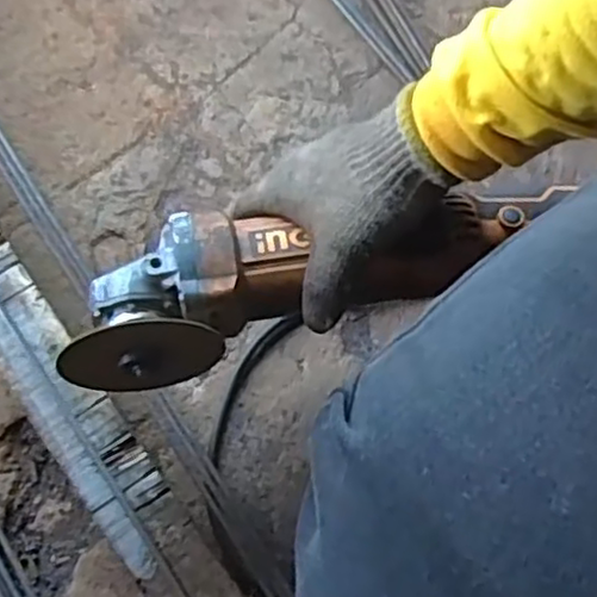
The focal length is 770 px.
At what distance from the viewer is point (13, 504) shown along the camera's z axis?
1.853 feet

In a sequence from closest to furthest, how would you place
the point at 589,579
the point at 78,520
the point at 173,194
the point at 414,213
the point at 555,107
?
the point at 589,579 → the point at 555,107 → the point at 414,213 → the point at 78,520 → the point at 173,194

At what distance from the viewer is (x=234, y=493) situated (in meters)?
0.57

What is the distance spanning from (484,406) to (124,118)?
55.2cm

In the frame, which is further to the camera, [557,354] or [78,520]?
[78,520]

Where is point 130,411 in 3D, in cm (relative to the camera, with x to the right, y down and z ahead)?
(-13.0, 8.8, 58.8)

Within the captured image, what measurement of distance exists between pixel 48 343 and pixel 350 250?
24.5 cm

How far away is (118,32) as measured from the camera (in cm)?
67.7

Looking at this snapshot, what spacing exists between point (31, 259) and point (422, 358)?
19.07 inches

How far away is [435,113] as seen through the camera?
0.41m

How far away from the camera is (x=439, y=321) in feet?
0.73

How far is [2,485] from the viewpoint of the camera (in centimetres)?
56.6

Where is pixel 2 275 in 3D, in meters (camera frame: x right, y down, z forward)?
(-0.220, -0.017, 0.560)

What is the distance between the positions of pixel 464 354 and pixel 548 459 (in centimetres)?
4.0

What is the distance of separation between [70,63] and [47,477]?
35.6cm

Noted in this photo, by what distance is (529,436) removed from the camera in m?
0.16

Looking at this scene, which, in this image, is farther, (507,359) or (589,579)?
(507,359)

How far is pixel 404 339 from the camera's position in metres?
0.23

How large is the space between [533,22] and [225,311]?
0.726 feet

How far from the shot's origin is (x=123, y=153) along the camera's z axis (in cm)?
65.1

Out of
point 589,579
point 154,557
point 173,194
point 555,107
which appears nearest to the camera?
point 589,579

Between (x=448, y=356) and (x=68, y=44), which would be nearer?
(x=448, y=356)

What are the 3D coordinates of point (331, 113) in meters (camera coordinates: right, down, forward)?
(0.028, -0.157, 0.670)
